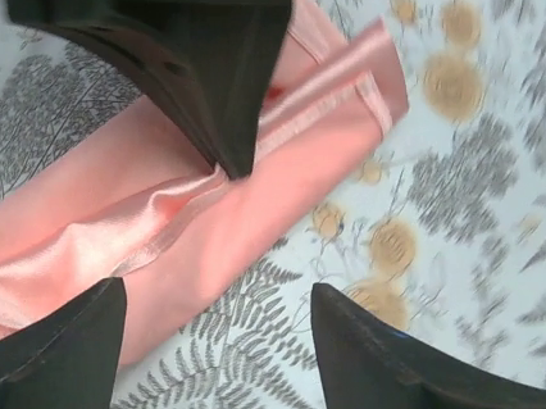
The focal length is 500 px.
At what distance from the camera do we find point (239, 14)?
19.0 cm

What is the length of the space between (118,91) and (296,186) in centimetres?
10.1

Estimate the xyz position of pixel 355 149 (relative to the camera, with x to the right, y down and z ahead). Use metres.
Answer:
(0.041, -0.028, 0.262)

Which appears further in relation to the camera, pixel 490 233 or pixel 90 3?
pixel 490 233

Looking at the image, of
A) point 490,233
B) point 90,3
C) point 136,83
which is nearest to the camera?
point 90,3

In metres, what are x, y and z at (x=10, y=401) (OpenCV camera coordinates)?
(-0.037, 0.028, 0.067)

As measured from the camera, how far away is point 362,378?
98mm

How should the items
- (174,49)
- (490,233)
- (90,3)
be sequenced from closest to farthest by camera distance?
(90,3), (174,49), (490,233)

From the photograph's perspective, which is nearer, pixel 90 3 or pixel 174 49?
pixel 90 3

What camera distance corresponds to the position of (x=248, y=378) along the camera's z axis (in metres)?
0.240

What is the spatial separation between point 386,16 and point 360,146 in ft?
0.310

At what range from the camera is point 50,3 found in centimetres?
14.7

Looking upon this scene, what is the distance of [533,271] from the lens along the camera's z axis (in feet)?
0.996

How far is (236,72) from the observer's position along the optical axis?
7.97 inches

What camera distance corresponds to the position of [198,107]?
191mm

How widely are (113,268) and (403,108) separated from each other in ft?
0.552

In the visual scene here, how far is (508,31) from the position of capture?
333 mm

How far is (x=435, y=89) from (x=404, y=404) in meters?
0.261

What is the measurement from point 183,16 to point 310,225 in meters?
0.135

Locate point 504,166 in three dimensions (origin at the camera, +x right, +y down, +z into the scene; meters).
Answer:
(0.135, -0.022, 0.312)

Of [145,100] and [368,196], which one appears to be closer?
[145,100]

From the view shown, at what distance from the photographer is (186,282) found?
21.9cm

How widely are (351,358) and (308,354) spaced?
0.153m
